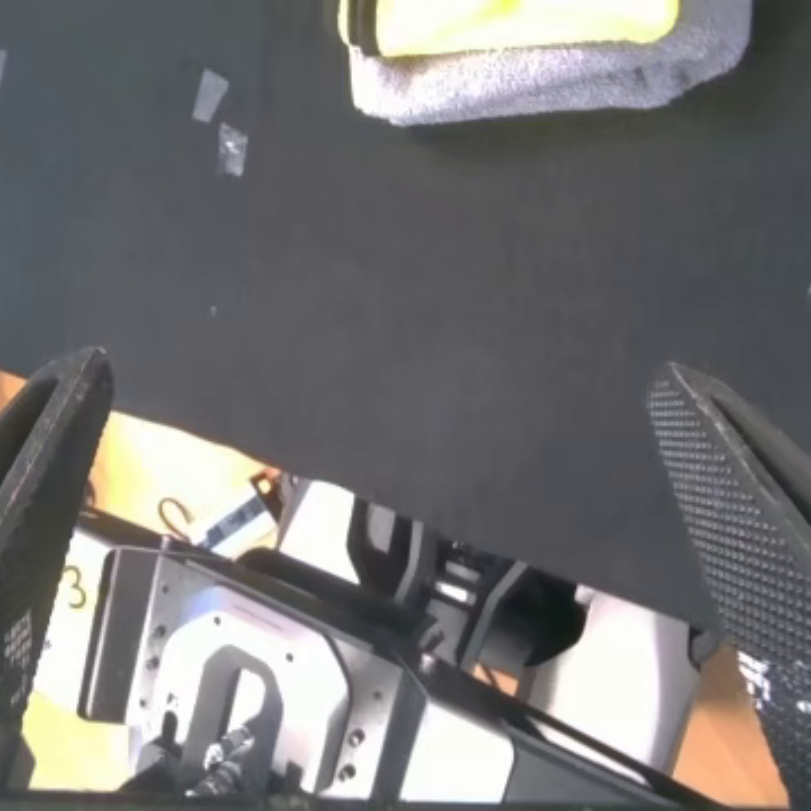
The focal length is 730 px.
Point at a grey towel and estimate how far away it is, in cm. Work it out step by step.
Location: (600, 75)
Endpoints: (353, 101), (745, 42)
Apparent size = √((745 - 353)² + (101 - 42)²) = 396 px
Real size ≈ 16.1 cm
Depth = focal length · real size / apparent size = 730 · 16.1 / 396 = 29.7 cm
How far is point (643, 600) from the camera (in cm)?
36.6
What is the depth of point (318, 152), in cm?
41.4
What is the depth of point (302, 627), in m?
0.485
